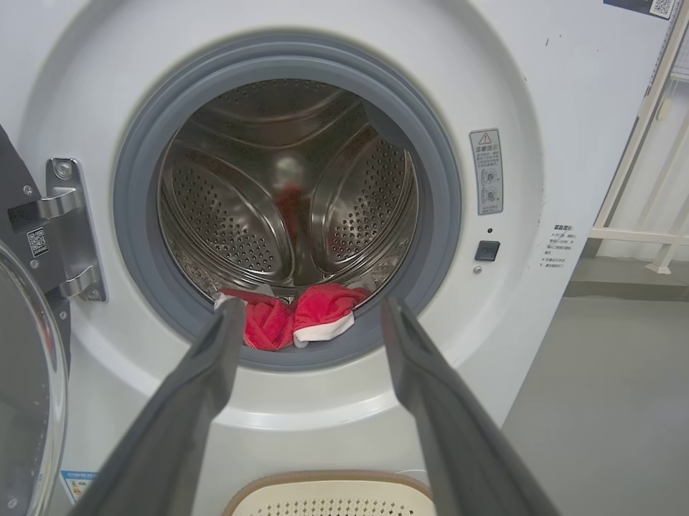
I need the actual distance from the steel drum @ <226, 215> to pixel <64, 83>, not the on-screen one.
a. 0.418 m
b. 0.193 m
a
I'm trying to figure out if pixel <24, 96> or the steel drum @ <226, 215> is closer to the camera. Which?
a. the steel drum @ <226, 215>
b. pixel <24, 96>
b
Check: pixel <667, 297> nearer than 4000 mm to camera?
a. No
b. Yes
b
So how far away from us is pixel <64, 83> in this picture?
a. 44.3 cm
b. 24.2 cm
b
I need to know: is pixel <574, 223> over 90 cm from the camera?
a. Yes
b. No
b
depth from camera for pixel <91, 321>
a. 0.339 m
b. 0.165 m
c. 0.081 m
a
